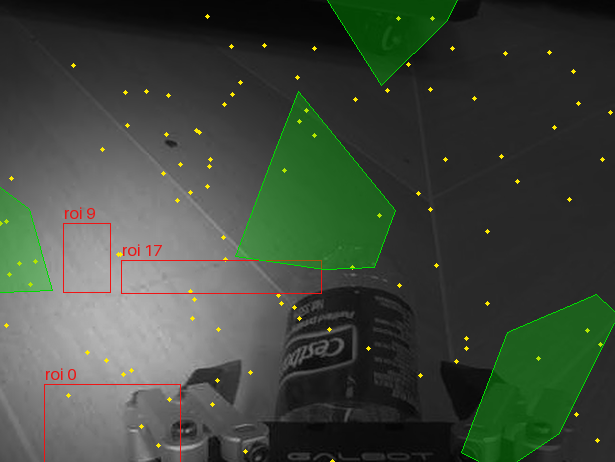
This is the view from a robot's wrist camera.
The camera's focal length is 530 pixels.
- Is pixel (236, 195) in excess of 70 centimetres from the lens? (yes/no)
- no
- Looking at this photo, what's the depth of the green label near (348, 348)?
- about 20.7 centimetres
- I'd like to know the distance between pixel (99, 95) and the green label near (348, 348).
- about 31.4 centimetres
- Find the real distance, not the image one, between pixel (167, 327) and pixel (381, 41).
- about 39.4 centimetres
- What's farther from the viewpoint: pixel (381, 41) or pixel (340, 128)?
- pixel (381, 41)
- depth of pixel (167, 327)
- about 26.3 centimetres
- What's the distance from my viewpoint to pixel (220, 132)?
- about 40.3 centimetres
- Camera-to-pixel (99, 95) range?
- about 41.7 centimetres
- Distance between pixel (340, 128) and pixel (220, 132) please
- about 9.7 centimetres
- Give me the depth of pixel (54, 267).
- about 28.2 centimetres
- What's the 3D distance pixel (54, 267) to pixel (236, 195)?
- about 11.8 centimetres
